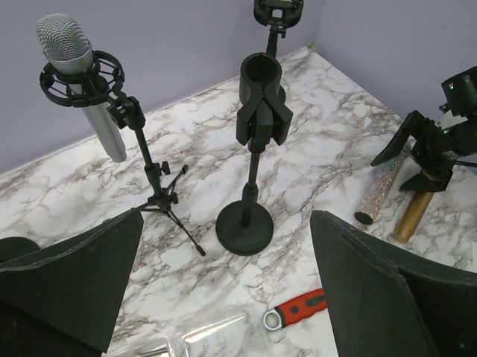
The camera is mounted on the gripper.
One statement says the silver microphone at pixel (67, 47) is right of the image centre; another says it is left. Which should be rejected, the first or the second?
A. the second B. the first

B

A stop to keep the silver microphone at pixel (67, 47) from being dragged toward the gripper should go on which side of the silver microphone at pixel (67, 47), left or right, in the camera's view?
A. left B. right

B

